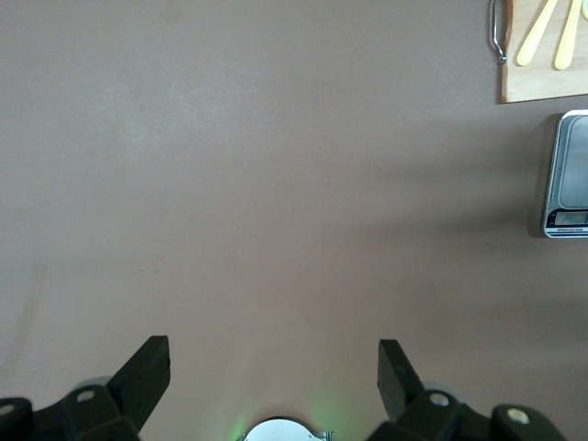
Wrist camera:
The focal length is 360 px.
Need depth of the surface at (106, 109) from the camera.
The surface at (106, 109) sits about 56.5 centimeters away.
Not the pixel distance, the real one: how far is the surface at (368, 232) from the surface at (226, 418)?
Somewhere around 46.6 centimeters.
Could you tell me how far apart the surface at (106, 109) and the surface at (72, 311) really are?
Roughly 37.2 centimeters in a straight line.
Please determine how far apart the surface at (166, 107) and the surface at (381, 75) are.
Roughly 34.2 centimeters in a straight line.
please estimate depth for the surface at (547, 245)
Its depth is about 61.5 centimeters.
